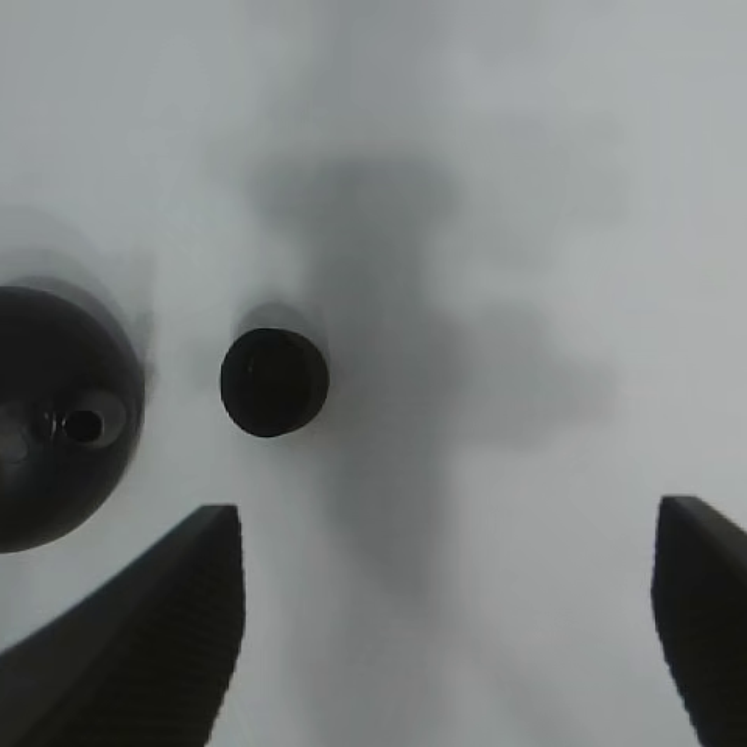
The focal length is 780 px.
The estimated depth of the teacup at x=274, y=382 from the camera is thirty-two centimetres.
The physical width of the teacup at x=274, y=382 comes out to five centimetres.
